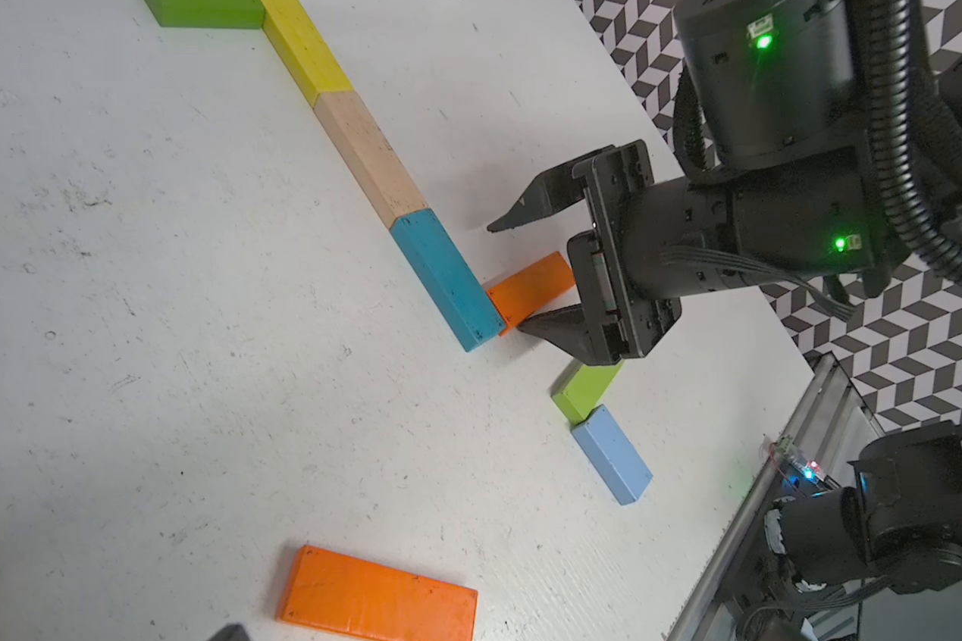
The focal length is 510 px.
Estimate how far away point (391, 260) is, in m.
0.32
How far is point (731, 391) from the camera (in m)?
0.49
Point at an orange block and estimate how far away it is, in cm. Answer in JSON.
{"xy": [352, 596], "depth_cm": 22.3}
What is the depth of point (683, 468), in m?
0.40
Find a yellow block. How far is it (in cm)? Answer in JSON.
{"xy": [291, 31], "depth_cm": 33.2}
